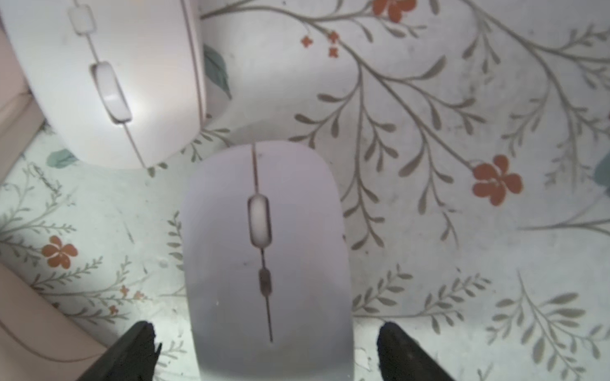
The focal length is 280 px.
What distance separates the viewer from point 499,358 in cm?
13.4

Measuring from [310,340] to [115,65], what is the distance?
0.325 ft

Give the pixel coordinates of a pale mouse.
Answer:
[266, 265]

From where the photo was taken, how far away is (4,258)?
0.103 meters

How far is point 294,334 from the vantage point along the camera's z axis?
0.086m

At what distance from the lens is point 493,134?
11.9 centimetres

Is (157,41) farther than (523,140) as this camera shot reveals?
No

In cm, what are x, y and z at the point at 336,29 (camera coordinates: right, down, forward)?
(1.1, -5.7, 10.6)

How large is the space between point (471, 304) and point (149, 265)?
0.137 metres

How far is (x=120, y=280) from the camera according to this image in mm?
110

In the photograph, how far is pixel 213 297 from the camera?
0.085m

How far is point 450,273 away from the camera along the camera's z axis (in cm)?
12.6

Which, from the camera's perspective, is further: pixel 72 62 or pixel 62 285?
pixel 62 285

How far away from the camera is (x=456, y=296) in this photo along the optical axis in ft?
0.419

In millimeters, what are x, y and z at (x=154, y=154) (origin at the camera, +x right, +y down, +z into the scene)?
(-54, -12, 92)

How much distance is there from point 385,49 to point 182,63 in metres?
0.075

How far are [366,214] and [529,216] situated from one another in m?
0.064
